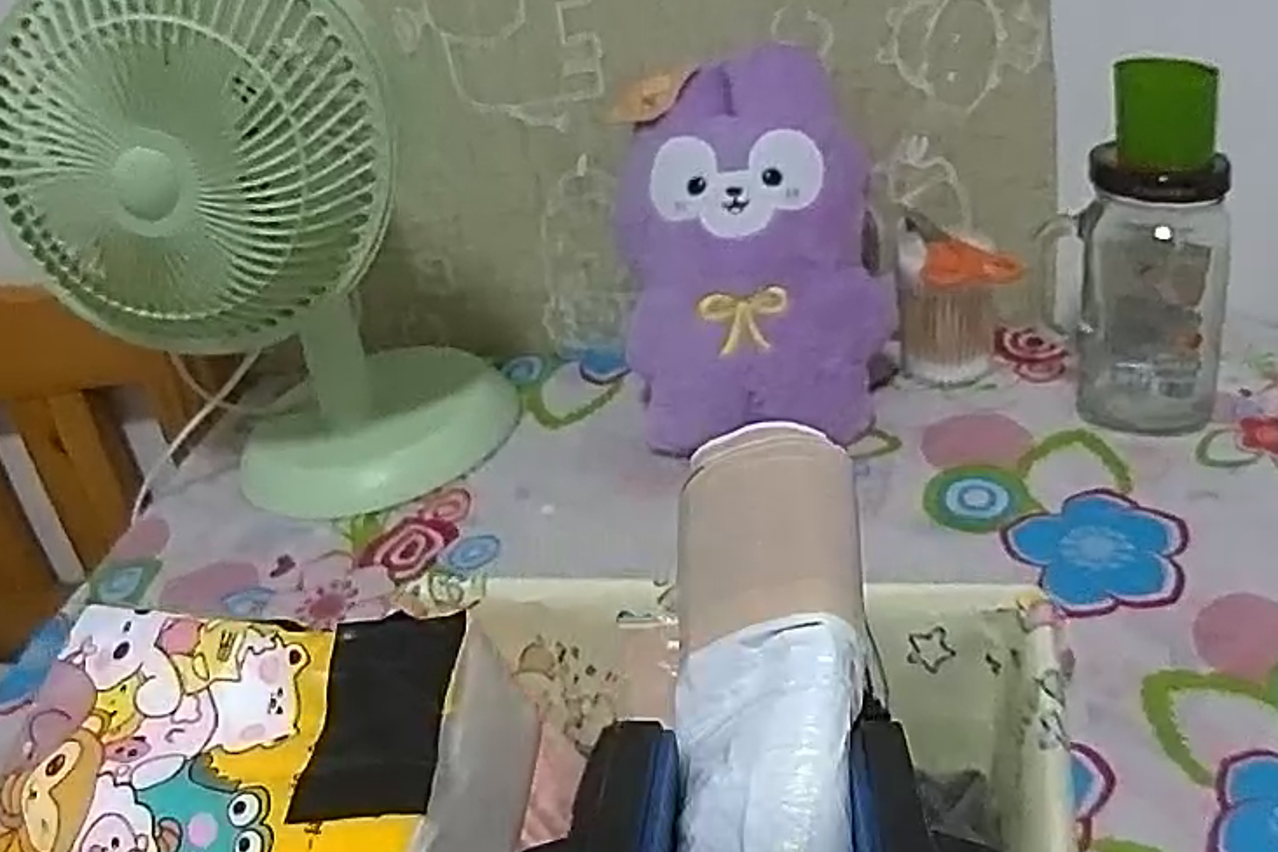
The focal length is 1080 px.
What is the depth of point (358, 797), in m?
0.111
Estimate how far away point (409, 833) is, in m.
0.109
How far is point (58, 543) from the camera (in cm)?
81.3
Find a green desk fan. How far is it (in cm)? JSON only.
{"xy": [185, 137], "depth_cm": 39.1}
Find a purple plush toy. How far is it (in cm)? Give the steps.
Location: (758, 318)
Edge pixels: (626, 258), (861, 239)
Size in pixels = √((861 - 626)² + (258 - 239)²) = 236 px
Actual size ≈ 12.2 cm
Depth = focal length × actual size / size in pixels = 1080 × 12.2 / 236 = 55.8 cm
